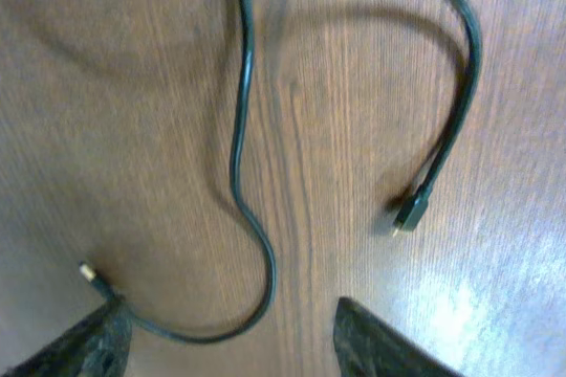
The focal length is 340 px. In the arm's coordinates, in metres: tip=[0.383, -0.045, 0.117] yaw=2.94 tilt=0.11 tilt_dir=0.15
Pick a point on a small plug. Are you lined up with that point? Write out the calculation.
Small plug: pixel (414, 208)
Going straight down, the gripper lands at: (256, 152)
Gap right in the image ≈ 0.095 m
Gap up in the image ≈ -0.027 m
Image right, in the arm's axes = (cos(yaw), sin(yaw)) = (cos(2.94), sin(2.94)) = (-0.980, 0.200)
Image up, in the arm's axes = (-sin(yaw), cos(yaw)) = (-0.200, -0.980)
Move = gap right × image right + gap up × image up = 0.095 × (-0.980, 0.200) + (-0.027) × (-0.200, -0.980) = (-0.088, 0.045) m
New position = tip + move = (0.383, -0.045) + (-0.088, 0.045) = (0.295, 0.000) m
Length of the move = √((-0.088)² + 0.045²) = 0.099 m
Lined up (within 0.02 m)? 0.099 ≥ 0.02, so no
